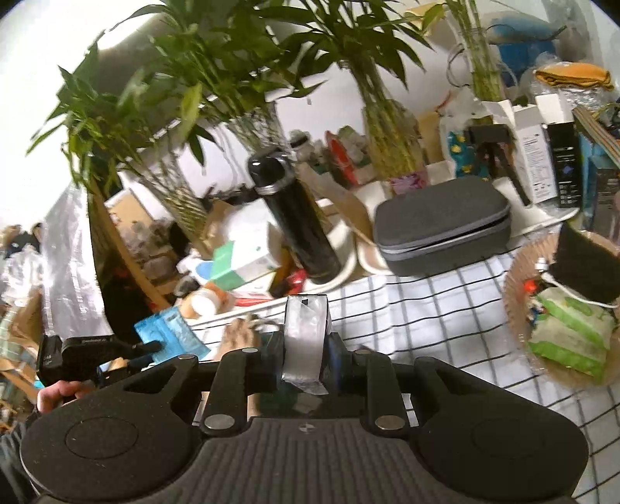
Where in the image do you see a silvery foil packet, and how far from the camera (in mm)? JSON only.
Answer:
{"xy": [304, 330], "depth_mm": 126}

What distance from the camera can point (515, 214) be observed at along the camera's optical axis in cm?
39.9

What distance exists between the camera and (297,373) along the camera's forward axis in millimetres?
120

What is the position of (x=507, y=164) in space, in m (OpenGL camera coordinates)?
(0.344, 0.181, -0.389)

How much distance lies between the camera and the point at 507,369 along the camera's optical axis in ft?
0.843

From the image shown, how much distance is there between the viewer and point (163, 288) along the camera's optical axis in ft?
3.179

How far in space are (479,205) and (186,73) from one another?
525 mm

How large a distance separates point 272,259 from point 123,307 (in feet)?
1.723

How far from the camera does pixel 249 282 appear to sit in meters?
0.538

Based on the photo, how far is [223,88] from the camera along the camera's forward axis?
0.397 m

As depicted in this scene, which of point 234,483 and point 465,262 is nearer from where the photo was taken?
point 234,483

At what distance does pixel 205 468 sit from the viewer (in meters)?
0.042

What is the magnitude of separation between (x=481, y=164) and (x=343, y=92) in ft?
2.002

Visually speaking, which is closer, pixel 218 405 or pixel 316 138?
pixel 218 405

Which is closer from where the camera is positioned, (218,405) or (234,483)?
(234,483)

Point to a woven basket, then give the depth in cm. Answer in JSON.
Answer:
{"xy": [515, 279], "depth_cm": 30.9}

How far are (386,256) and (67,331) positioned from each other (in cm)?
93.3

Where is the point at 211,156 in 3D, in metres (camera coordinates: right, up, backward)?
(-0.391, 0.467, -1.085)

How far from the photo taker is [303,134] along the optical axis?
0.839m
